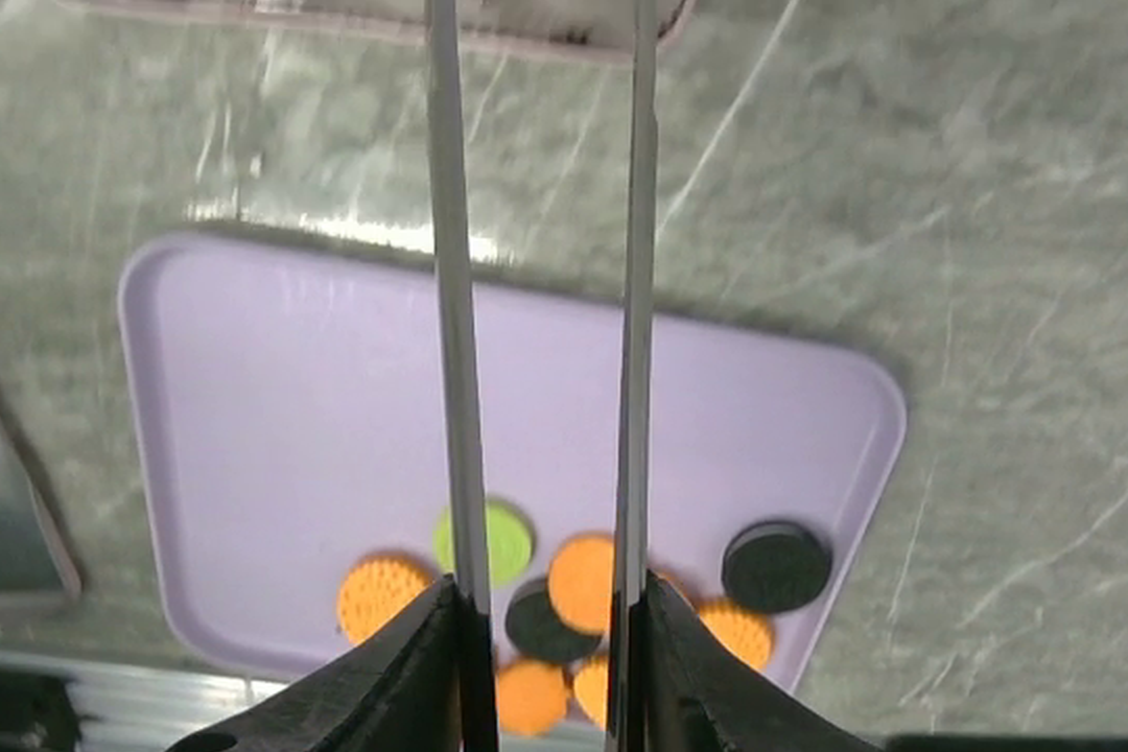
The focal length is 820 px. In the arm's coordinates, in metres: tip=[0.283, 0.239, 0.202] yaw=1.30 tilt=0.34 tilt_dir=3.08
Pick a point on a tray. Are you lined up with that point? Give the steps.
Tray: at (285, 366)
Where the gripper would land: (608, 284)
Offset right in the picture ≈ -0.131 m
Offset up in the picture ≈ -0.034 m
Picture right, in the arm's axes = (cos(yaw), sin(yaw)) = (cos(1.30), sin(1.30)) = (0.267, 0.964)
Picture up, in the arm's axes = (-sin(yaw), cos(yaw)) = (-0.964, 0.267)
Move = offset right × picture right + offset up × picture up = -0.131 × (0.267, 0.964) + (-0.034) × (-0.964, 0.267) = (-0.002, -0.135) m
Target = tip + move = (0.283, 0.239) + (-0.002, -0.135) = (0.281, 0.104) m
Length of the move = √((-0.002)² + (-0.135)²) = 0.135 m
Lined up (within 0.02 m)? 0.135 ≥ 0.02, so no
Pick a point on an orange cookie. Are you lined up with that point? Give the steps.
Orange cookie: at (379, 590)
Where the gripper would land: (608, 284)
Offset right in the picture ≈ -0.102 m
Offset up in the picture ≈ -0.137 m
Picture right, in the arm's axes = (cos(yaw), sin(yaw)) = (cos(1.30), sin(1.30)) = (0.267, 0.964)
Picture up, in the arm's axes = (-sin(yaw), cos(yaw)) = (-0.964, 0.267)
Move = offset right × picture right + offset up × picture up = -0.102 × (0.267, 0.964) + (-0.137) × (-0.964, 0.267) = (0.105, -0.135) m
Target = tip + move = (0.283, 0.239) + (0.105, -0.135) = (0.388, 0.104) m
Length of the move = √(0.105² + (-0.135)²) = 0.171 m
Lined up (within 0.02 m)? 0.171 ≥ 0.02, so no
